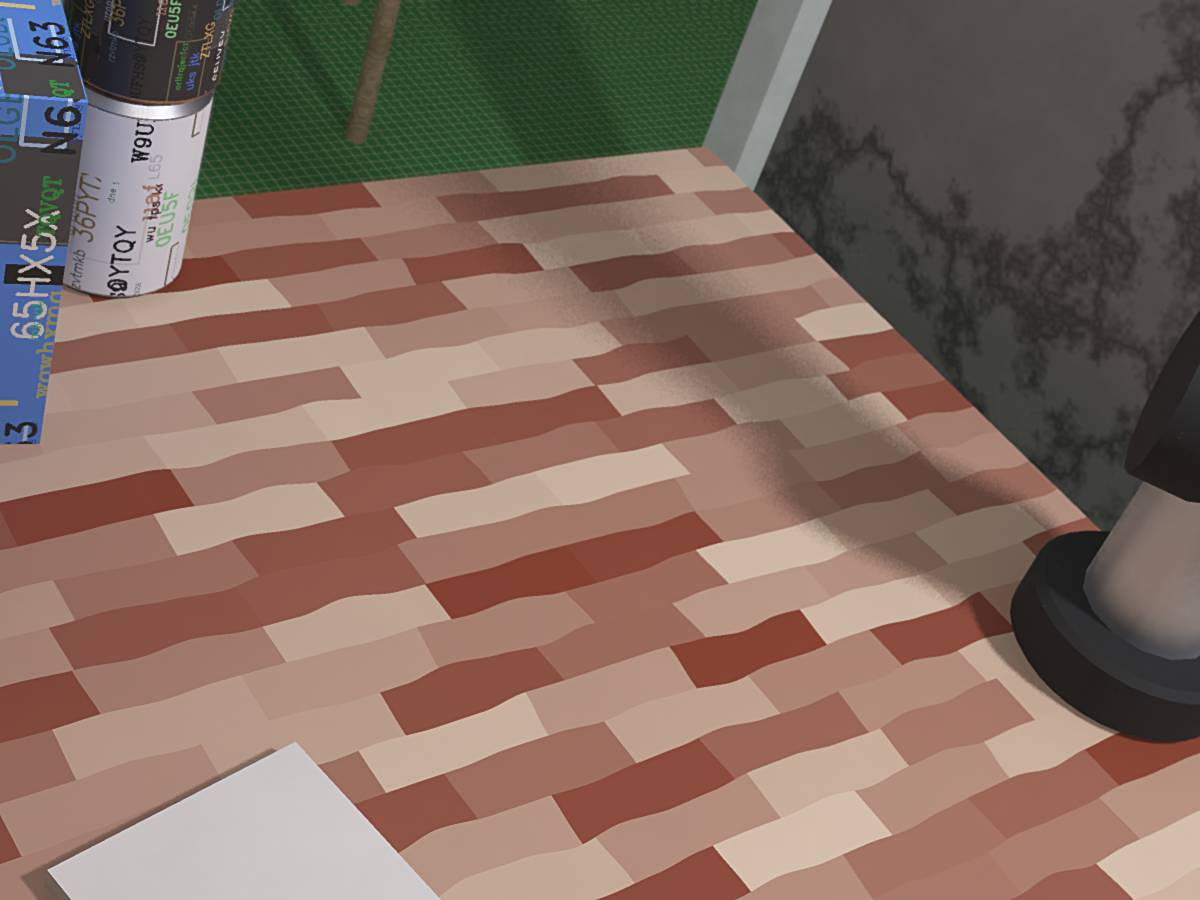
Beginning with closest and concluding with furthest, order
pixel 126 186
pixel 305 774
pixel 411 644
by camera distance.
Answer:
pixel 305 774, pixel 411 644, pixel 126 186

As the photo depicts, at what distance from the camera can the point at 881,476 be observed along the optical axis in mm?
975

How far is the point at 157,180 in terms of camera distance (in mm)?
856

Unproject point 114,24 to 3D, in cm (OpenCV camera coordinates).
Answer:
(-21.2, -18.5, 80.1)

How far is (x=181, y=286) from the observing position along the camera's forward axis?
920 millimetres

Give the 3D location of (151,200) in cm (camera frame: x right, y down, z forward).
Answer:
(-21.0, -11.7, 86.2)

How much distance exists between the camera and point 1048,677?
87.8 cm

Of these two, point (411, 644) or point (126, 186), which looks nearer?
point (411, 644)

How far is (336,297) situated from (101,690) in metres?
0.299

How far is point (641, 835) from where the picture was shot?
73.9cm

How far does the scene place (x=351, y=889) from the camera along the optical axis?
668 mm

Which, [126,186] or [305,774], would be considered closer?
[305,774]

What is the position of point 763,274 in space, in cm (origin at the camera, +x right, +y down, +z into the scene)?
(9.7, -10.4, 109.4)

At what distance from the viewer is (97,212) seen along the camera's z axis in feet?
2.818

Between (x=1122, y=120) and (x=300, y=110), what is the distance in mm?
1596

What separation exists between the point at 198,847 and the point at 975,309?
647 millimetres

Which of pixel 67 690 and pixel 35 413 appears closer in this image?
pixel 67 690

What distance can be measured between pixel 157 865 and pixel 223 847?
2.5cm

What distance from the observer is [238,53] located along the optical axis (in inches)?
98.60

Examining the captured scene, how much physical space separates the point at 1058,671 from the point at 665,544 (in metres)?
0.196

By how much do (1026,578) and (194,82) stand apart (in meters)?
0.462

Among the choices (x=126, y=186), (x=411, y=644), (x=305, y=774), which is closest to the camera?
(x=305, y=774)

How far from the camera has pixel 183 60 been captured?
81.8 cm
